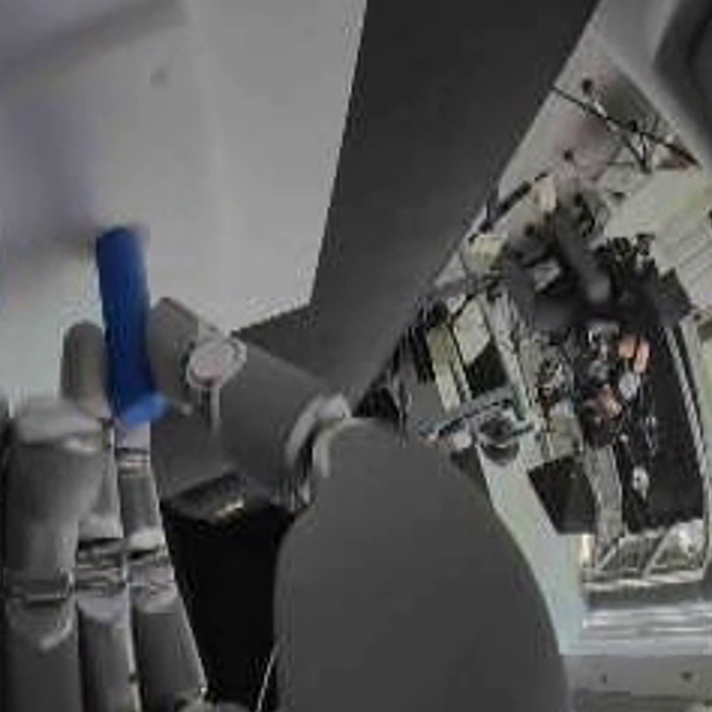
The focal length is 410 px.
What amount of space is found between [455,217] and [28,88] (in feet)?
0.70

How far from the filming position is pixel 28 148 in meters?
0.08

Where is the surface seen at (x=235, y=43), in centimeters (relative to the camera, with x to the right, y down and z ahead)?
(-2.5, -6.7, 9.5)

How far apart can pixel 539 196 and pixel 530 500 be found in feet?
6.40

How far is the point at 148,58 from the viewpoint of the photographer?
8.3 centimetres

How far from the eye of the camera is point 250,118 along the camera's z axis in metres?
0.12

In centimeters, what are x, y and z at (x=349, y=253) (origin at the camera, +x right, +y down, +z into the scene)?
(-0.2, -4.4, 22.5)

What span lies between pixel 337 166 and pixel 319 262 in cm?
6.0

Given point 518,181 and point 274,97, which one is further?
point 518,181

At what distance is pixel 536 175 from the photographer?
1.89 metres

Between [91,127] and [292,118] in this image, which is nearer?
[91,127]

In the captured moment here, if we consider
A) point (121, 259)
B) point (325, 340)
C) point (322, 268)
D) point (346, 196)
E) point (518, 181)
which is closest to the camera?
point (121, 259)

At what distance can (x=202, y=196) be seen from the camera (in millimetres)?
131

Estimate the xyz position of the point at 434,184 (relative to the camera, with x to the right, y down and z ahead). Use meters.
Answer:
(0.041, -0.067, 0.202)

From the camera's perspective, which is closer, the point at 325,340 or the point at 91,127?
the point at 91,127

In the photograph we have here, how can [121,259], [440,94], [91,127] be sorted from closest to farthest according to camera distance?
[91,127], [121,259], [440,94]

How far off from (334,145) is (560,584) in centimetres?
371.4

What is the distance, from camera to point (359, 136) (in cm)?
15.5

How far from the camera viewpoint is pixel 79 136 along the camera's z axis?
0.277ft

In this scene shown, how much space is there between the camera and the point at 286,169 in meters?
0.14

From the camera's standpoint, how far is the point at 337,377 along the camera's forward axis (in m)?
0.41

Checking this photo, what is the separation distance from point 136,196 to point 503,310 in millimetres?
3181

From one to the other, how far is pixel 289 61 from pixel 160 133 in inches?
1.57
